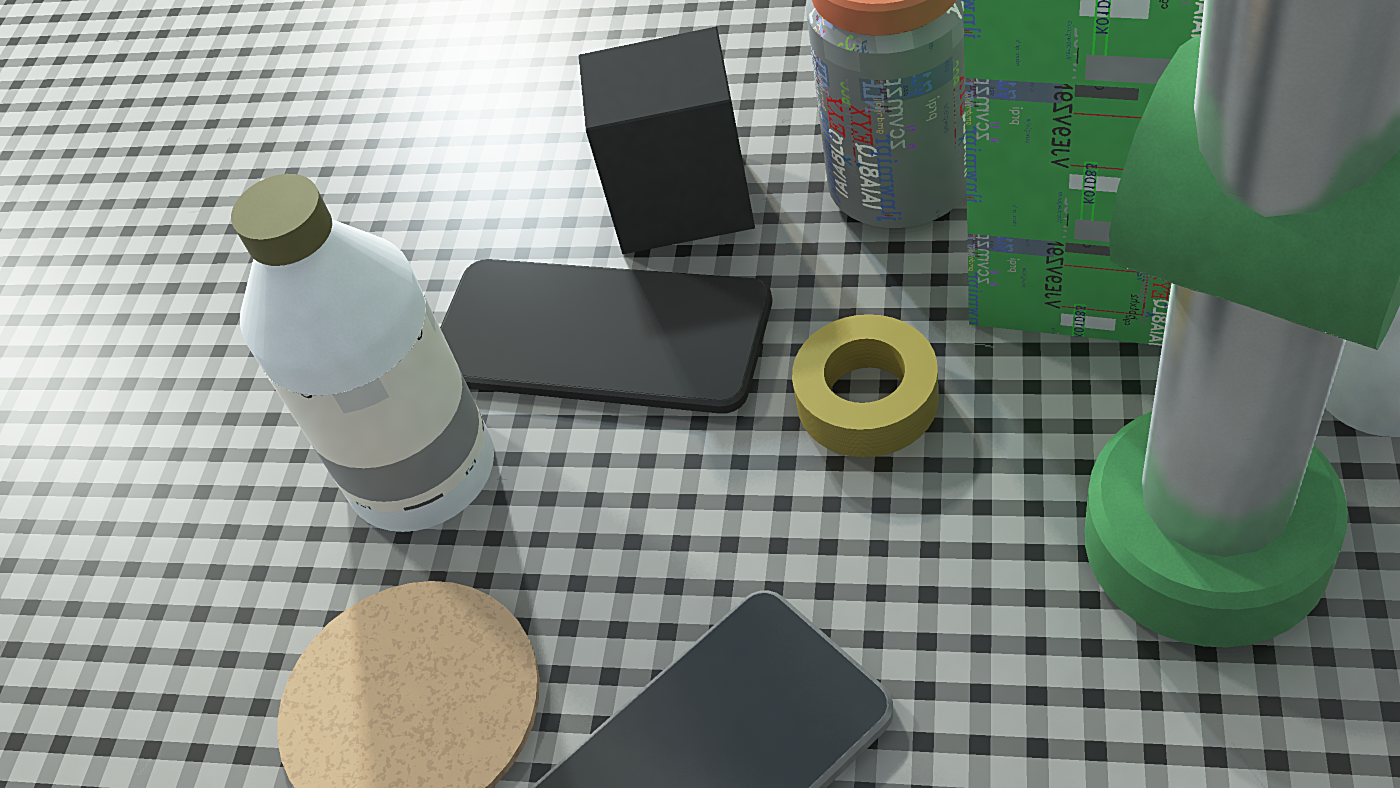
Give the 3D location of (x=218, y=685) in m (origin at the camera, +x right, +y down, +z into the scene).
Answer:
(-0.184, 0.111, 0.552)

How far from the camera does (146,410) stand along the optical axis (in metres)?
0.644

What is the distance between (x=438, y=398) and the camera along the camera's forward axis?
0.540 meters

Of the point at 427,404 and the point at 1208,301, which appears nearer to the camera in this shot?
the point at 1208,301

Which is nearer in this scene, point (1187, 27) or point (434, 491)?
point (1187, 27)

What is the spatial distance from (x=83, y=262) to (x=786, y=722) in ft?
1.420

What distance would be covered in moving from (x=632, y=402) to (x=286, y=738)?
187mm

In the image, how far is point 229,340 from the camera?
2.171 ft

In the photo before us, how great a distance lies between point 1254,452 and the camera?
0.431 metres

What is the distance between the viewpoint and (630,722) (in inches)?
19.95

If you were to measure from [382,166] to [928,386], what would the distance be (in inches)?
12.29

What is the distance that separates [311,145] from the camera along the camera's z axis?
73.6cm

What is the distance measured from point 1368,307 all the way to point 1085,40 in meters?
0.155

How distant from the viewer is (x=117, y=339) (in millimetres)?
674

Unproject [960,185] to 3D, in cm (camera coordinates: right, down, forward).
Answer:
(11.3, -9.0, 62.6)

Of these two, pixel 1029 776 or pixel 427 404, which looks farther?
pixel 427 404

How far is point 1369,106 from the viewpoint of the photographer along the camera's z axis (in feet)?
1.042

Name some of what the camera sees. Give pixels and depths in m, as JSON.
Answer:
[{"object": "box", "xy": [665, 140], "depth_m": 0.603}, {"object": "coaster", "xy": [411, 693], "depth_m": 0.532}]
